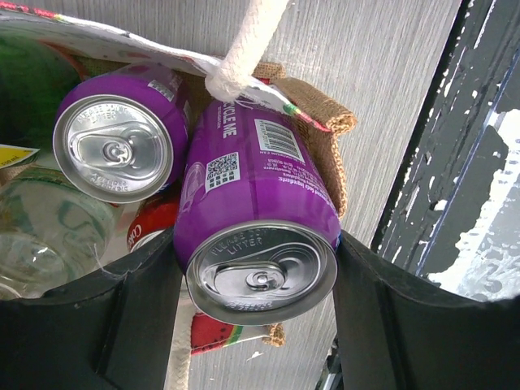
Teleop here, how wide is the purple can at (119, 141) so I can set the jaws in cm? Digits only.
5.9
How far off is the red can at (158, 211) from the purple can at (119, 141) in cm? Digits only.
4.7
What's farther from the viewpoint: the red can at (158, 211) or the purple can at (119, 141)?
red can
